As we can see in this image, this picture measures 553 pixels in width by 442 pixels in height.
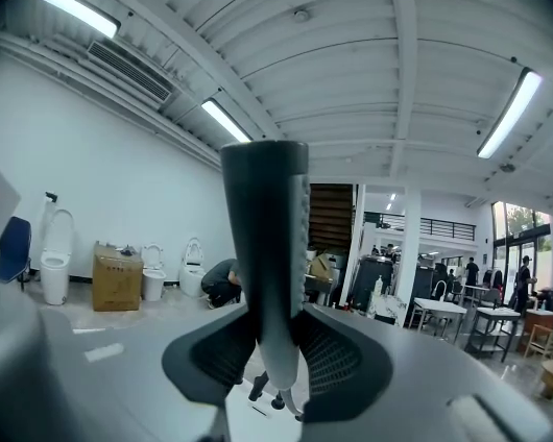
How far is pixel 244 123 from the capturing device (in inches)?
88.22

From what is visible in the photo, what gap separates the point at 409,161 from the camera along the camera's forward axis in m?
2.029

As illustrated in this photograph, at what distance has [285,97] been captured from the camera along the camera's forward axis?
5.442 ft

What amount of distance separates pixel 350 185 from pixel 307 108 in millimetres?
2044

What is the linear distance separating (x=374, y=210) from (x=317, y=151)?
21.747 feet

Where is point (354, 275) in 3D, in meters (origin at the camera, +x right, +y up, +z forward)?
(1.490, -1.042, 2.731)

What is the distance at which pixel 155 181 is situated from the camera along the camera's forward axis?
228.3 centimetres

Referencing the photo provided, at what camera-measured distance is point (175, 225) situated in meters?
2.663

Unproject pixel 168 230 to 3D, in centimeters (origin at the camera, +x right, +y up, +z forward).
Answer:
(-195.6, -16.3, 254.9)

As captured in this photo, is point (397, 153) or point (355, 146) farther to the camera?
point (355, 146)

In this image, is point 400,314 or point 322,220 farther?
point 322,220

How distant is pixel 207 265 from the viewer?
3.316 meters

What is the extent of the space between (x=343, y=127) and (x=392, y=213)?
741.8 centimetres

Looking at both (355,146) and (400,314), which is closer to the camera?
(400,314)

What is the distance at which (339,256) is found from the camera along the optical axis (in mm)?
3436

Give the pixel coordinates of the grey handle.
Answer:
(266, 240)

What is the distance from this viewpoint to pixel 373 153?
87.59 inches

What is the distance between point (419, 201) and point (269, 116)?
2.716m
